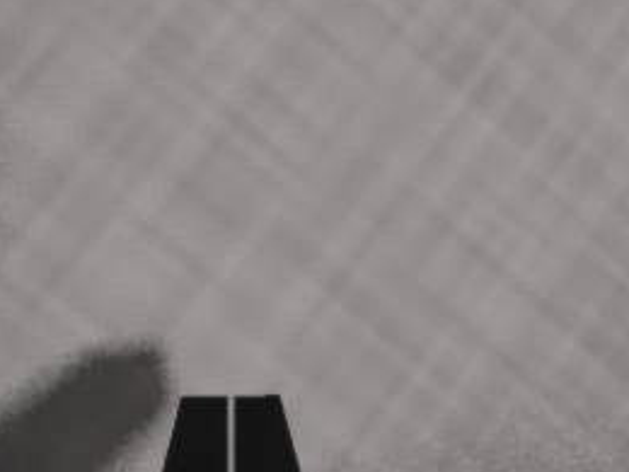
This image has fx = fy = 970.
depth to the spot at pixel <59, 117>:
185 mm
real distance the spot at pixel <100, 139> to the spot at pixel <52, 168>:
11 mm
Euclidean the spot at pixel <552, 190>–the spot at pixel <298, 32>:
64 mm
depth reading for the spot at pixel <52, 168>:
185 mm
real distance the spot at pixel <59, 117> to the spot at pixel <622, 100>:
121 mm
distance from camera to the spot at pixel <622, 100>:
217 mm
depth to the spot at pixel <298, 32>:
198 mm
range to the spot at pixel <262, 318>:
195 mm
